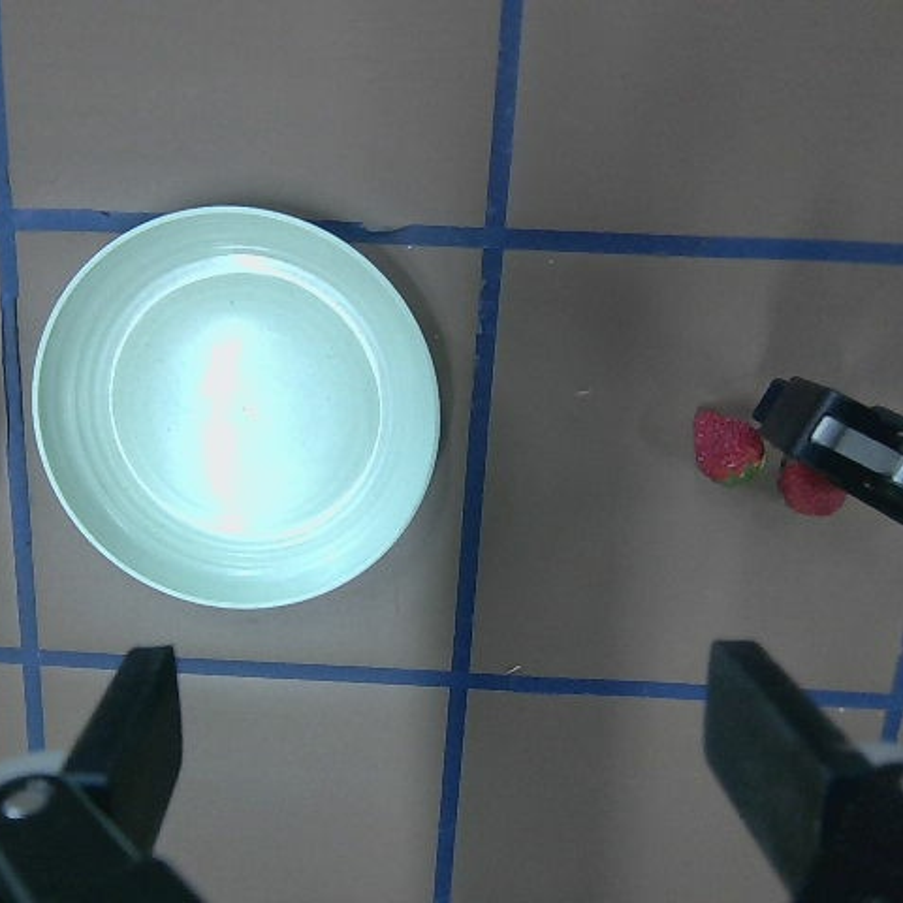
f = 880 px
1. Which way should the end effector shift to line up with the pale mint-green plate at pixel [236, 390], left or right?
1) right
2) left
2)
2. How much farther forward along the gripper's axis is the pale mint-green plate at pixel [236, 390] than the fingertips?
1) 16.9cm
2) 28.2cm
2)
